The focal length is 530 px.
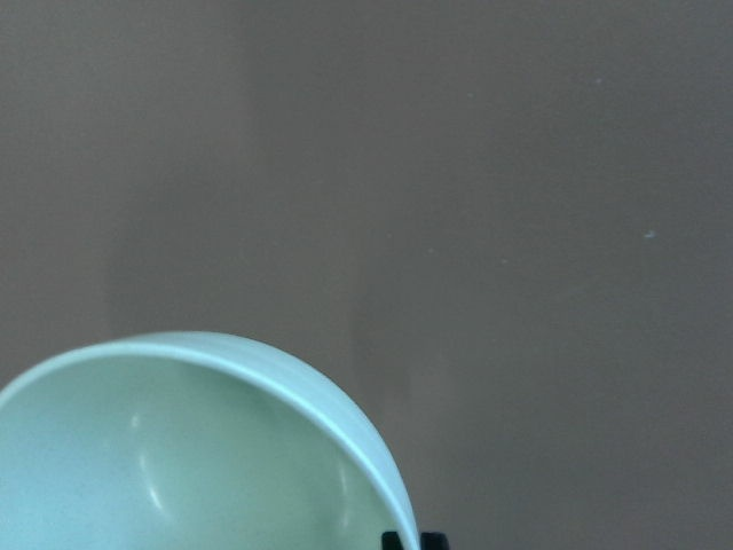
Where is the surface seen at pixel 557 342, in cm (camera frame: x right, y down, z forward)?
(7.1, 2.6, 19.8)

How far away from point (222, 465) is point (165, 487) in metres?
0.021

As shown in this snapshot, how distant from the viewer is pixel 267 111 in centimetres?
22.4

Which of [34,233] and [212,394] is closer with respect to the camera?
[212,394]

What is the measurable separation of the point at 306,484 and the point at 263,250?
9.9 centimetres

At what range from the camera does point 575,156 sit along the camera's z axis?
0.615 feet

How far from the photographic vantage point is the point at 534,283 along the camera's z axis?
19.8cm

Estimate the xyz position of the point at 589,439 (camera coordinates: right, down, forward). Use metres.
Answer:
(0.083, 0.062, 0.198)

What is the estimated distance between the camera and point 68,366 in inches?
6.72

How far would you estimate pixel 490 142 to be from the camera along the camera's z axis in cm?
19.6

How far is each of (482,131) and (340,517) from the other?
151 mm

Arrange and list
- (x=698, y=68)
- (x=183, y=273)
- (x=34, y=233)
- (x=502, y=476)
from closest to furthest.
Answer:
(x=698, y=68) → (x=502, y=476) → (x=183, y=273) → (x=34, y=233)

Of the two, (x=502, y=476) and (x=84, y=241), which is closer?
(x=502, y=476)

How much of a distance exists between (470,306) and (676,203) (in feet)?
0.260

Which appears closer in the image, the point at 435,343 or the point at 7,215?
the point at 435,343

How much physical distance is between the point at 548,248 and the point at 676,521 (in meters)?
0.110

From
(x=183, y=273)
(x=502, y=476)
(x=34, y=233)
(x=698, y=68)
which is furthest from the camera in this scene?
(x=34, y=233)

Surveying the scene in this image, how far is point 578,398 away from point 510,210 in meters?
0.075

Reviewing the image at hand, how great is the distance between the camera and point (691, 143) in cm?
17.5

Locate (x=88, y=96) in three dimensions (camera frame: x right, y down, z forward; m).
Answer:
(-0.134, -0.085, 0.253)

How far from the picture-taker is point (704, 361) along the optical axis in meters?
0.182

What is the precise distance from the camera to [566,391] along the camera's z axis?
0.199m

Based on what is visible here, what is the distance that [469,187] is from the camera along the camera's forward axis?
0.659 feet
